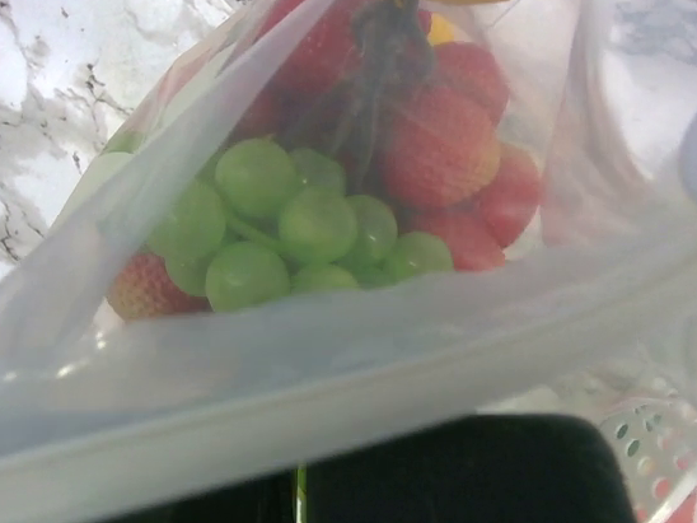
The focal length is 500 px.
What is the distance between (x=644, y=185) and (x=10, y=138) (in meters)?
0.358

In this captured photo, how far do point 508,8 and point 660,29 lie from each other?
0.233 ft

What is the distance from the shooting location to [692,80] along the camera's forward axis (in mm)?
235

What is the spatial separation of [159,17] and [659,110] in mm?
262

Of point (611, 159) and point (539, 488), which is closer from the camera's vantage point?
point (539, 488)

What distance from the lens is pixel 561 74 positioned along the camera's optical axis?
9.52 inches

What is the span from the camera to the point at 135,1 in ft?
0.889

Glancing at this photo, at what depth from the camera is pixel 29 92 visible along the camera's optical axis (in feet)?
0.952

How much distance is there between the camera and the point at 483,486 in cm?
3.1

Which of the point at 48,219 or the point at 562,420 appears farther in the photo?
the point at 48,219

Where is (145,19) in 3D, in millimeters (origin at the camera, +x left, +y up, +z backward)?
(113, 135, -272)

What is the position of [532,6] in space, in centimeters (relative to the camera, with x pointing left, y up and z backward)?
(-8.8, 12.2, -23.8)

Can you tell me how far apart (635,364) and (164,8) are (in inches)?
12.40

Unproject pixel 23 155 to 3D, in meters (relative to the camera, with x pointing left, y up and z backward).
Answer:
(0.200, 0.065, -0.298)

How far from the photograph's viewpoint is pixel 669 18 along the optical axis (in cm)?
23.2

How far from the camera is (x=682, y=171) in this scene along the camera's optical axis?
24.1 centimetres

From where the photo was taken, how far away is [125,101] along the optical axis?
0.281 m

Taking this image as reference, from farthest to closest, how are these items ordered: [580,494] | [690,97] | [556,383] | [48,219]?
1. [48,219]
2. [556,383]
3. [690,97]
4. [580,494]

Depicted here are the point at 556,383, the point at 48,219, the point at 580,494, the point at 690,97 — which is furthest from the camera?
the point at 48,219

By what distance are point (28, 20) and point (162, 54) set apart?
3.45 inches

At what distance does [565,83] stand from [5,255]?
0.343 m

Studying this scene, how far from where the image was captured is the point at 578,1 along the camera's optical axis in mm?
237
